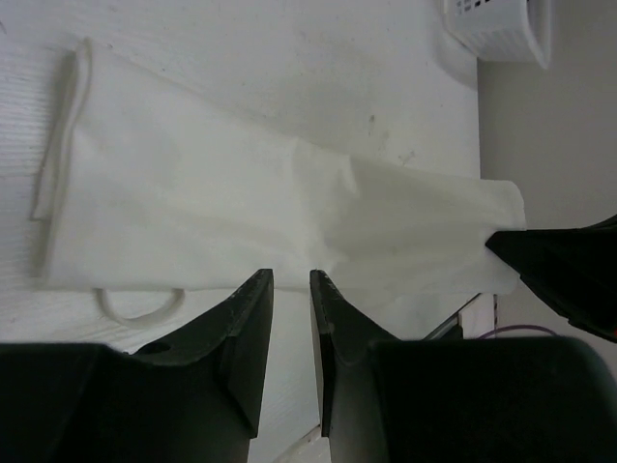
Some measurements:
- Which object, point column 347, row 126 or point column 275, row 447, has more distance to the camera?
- point column 347, row 126
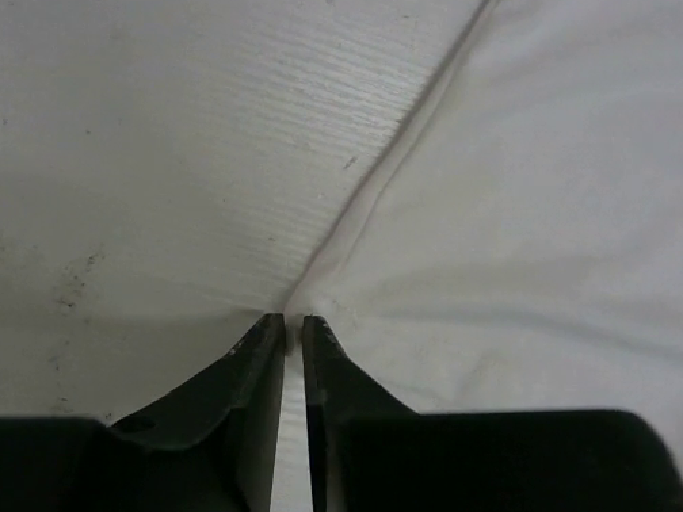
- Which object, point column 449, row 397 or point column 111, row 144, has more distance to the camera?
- point column 449, row 397
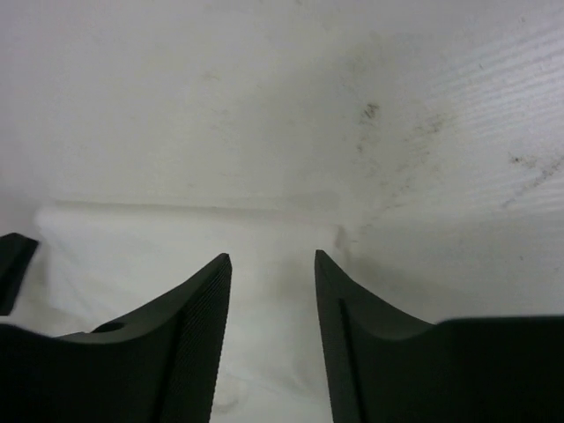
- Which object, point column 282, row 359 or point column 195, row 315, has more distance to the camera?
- point column 282, row 359
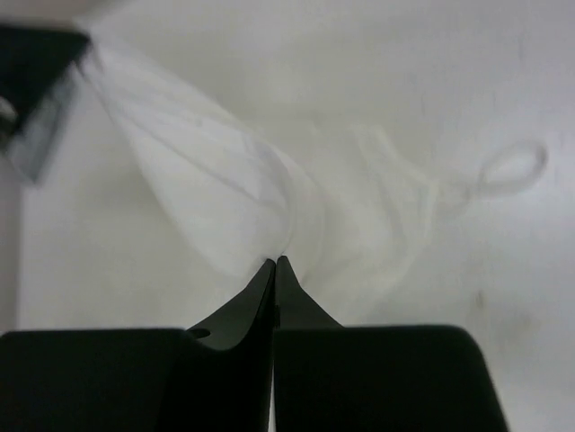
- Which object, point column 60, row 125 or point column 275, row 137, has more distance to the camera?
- point column 60, row 125
